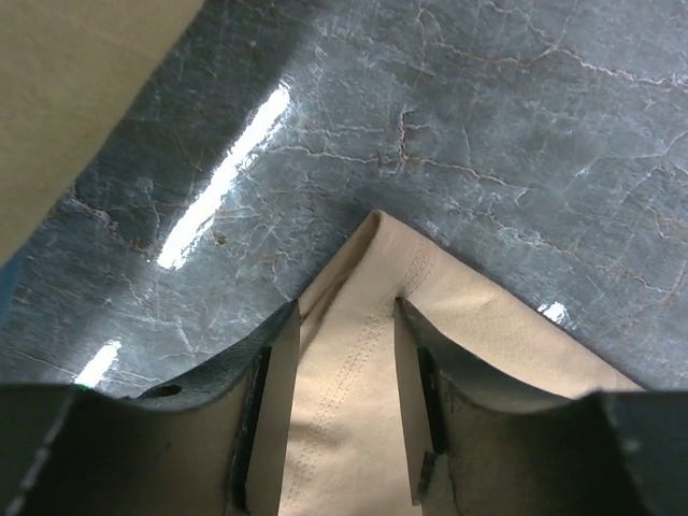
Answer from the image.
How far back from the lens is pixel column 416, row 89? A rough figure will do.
5 inches.
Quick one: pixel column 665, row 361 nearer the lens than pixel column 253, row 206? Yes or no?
No.
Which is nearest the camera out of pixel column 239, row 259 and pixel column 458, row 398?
Pixel column 458, row 398.
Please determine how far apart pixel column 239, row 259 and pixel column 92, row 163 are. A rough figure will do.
2 inches.
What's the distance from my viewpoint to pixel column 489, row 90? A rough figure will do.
5 inches.
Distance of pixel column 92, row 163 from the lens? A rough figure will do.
5 inches.
